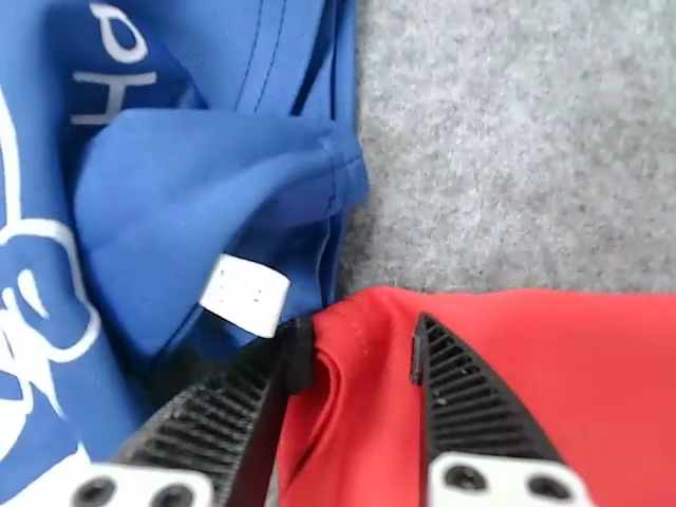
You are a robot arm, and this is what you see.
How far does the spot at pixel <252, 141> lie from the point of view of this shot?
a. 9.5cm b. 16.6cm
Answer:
a
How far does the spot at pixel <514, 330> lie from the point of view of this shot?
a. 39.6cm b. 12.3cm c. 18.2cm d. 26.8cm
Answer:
b
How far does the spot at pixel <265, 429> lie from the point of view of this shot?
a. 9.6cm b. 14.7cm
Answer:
a
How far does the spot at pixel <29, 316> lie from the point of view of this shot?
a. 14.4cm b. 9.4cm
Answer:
b
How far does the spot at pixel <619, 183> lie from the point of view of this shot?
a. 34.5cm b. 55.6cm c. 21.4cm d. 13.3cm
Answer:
d
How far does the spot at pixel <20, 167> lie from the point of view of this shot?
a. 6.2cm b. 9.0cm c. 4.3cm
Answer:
b
